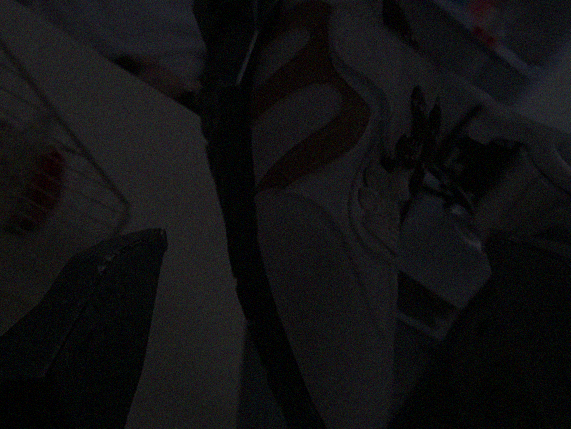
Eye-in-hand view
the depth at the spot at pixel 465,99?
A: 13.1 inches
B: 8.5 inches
A
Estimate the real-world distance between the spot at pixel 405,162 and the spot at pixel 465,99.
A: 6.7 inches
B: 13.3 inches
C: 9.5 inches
C
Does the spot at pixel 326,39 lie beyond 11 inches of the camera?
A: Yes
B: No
B
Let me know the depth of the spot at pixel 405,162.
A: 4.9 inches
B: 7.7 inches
A
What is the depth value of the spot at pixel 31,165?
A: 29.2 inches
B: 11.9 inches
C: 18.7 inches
B
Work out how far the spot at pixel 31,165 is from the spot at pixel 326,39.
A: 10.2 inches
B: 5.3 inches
A
